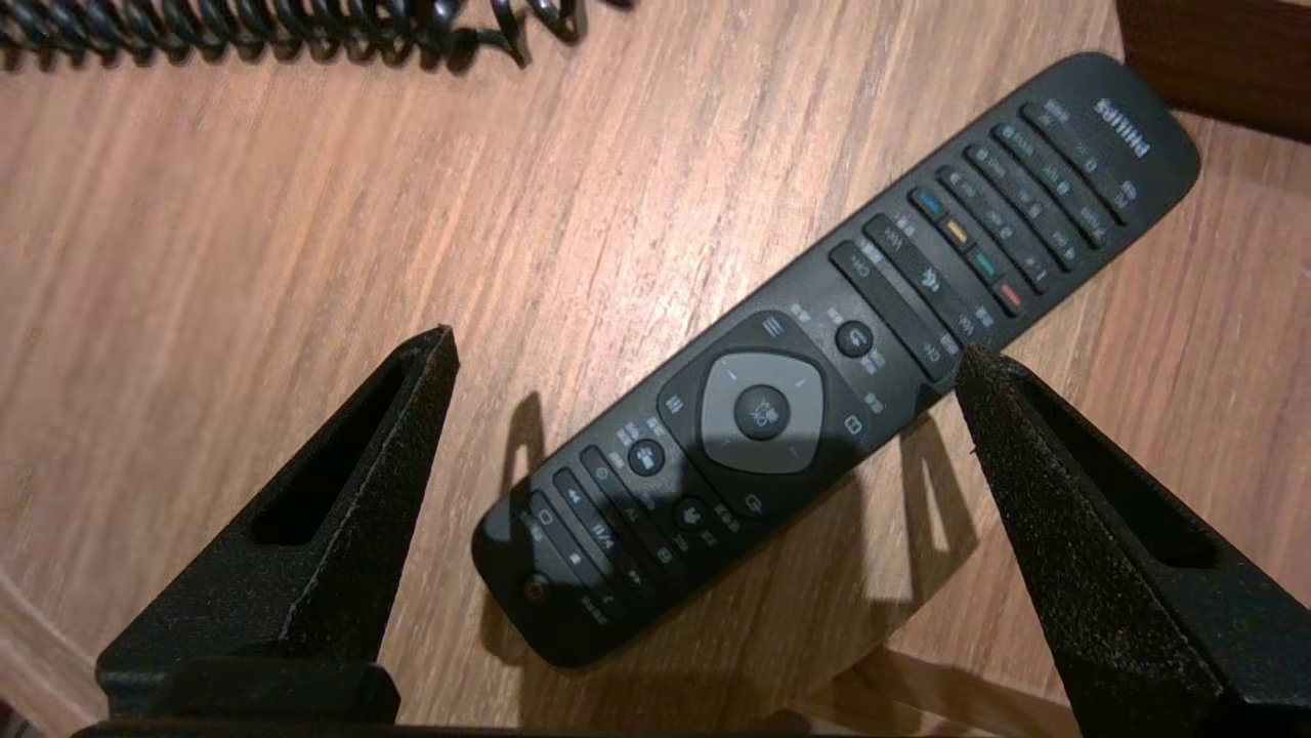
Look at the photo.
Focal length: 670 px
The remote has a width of 5 cm.
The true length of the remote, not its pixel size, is 20 cm.
